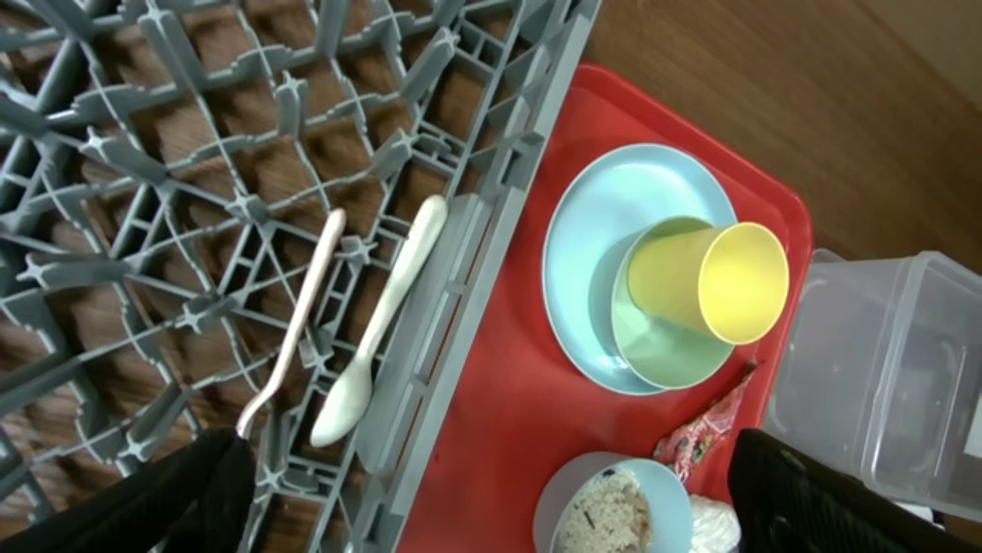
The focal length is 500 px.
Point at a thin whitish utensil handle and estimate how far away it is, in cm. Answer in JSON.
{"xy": [431, 217], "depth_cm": 28.3}
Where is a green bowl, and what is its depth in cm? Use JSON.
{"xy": [672, 355], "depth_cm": 37.3}
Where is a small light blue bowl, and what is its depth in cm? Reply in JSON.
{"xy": [663, 490], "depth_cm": 36.9}
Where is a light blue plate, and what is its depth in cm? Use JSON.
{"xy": [646, 185], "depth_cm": 38.0}
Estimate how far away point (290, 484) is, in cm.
27.7
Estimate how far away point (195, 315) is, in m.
0.24
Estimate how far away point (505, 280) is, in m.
0.35
